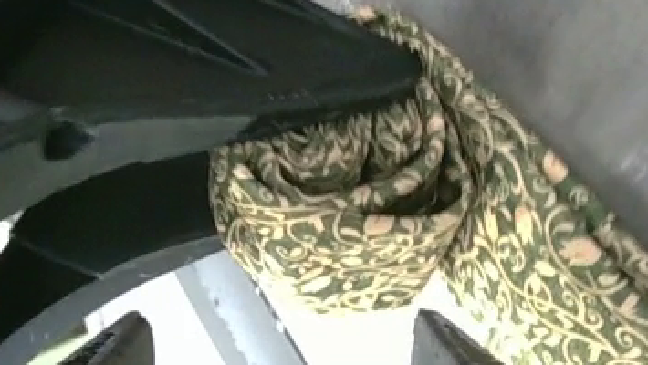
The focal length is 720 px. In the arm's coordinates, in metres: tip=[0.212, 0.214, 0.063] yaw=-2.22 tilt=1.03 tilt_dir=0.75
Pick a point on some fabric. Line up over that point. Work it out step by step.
Fabric: at (344, 214)
Going straight down, the gripper lands at: (400, 272)
Offset right in the picture ≈ -0.009 m
Offset up in the picture ≈ 0.015 m
Picture right, in the arm's axes = (cos(yaw), sin(yaw)) = (cos(-2.22), sin(-2.22)) = (-0.605, -0.797)
Picture up, in the arm's axes = (-sin(yaw), cos(yaw)) = (0.797, -0.605)
Move = offset right × picture right + offset up × picture up = -0.009 × (-0.605, -0.797) + 0.015 × (0.797, -0.605) = (0.017, -0.002) m
New position = tip + move = (0.212, 0.214) + (0.017, -0.002) = (0.229, 0.212) m
Distance to move = √(0.017² + (-0.002)²) = 0.017 m
Lined up to begin with (within 0.02 m)? 0.017 < 0.02, so yes
